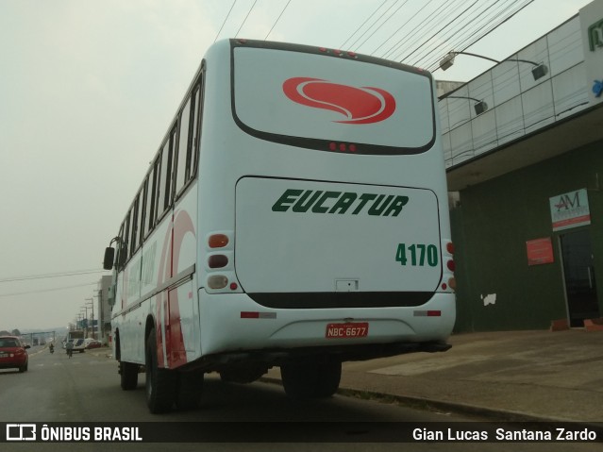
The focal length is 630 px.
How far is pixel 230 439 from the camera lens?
6.65 m

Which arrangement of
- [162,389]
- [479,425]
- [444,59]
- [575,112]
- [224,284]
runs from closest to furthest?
[224,284]
[479,425]
[162,389]
[575,112]
[444,59]

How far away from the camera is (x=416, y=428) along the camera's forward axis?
6.75 metres

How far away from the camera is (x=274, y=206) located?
6039 mm

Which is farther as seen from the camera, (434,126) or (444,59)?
(444,59)

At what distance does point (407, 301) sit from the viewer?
21.0 feet

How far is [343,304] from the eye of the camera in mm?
6094

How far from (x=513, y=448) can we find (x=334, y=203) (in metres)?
2.79

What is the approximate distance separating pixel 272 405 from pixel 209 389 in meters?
3.55

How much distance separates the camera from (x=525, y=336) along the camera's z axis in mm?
16208

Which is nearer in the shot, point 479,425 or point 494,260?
point 479,425

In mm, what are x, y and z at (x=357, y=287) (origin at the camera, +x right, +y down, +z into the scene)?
(545, 601, 6196)

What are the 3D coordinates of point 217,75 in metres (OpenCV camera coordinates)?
(-0.82, -1.48, 6.18)

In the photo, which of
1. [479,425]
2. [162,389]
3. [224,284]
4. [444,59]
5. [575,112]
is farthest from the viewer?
[444,59]

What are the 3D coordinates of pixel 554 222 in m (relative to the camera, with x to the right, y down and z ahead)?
(7.18, -0.11, 17.97)

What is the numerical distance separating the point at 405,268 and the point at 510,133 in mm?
12747

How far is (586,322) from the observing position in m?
16.0

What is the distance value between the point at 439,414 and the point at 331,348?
2254mm

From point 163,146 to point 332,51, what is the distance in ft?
10.4

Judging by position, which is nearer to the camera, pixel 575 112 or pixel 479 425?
pixel 479 425

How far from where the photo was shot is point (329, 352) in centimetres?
622

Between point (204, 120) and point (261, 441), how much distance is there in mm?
3286

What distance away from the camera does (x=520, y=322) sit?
19.3 m
